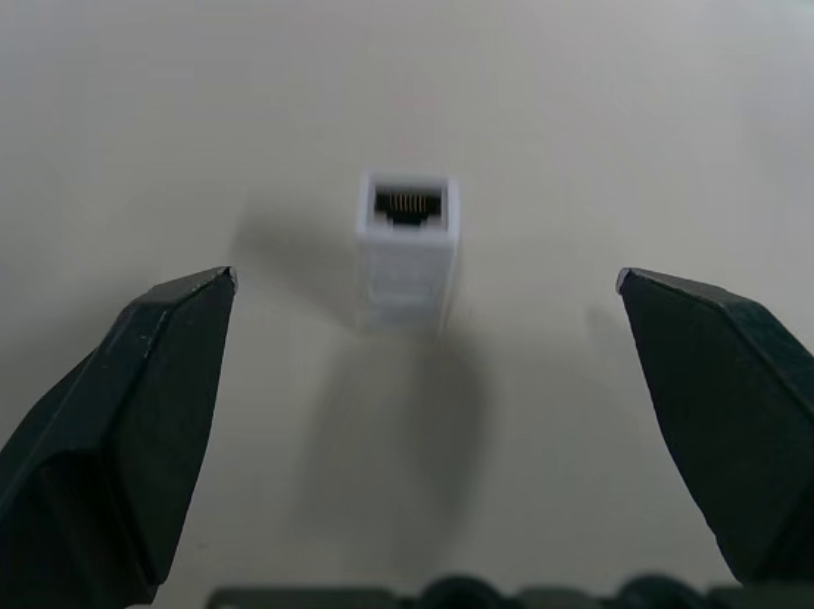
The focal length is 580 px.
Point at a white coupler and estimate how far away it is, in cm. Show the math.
Pixel: (408, 249)
Edge pixels: (402, 325), (412, 176)
Size in pixels = √((412 − 402)² + (325 − 176)²) = 149 px
True size ≈ 3.5 cm
Depth = focal length × true size ÷ size in pixels = 580 × 3.5 ÷ 149 = 13.6 cm
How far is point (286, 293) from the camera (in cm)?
13.1
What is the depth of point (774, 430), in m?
0.06
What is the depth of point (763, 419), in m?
0.07
